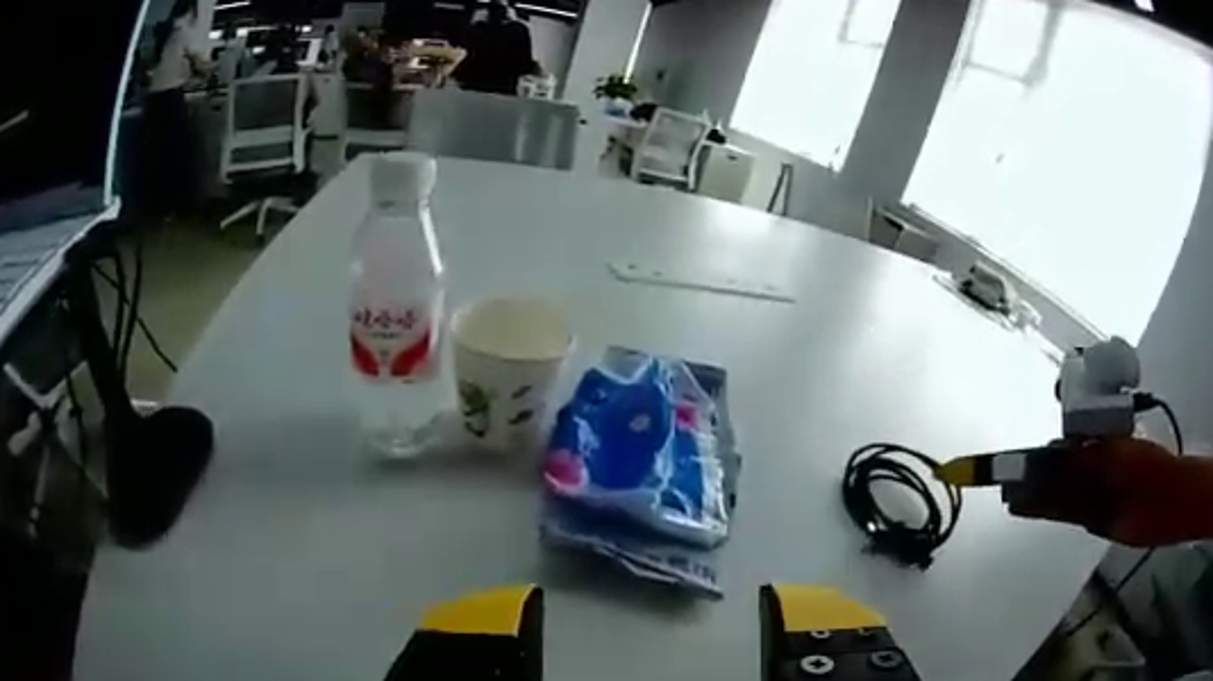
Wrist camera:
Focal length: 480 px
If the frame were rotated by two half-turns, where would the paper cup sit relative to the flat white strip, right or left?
Left
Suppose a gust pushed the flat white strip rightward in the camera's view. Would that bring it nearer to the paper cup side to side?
No
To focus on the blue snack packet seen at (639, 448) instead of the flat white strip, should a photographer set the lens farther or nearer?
Nearer
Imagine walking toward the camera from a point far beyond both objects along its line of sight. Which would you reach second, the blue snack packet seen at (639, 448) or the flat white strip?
The blue snack packet
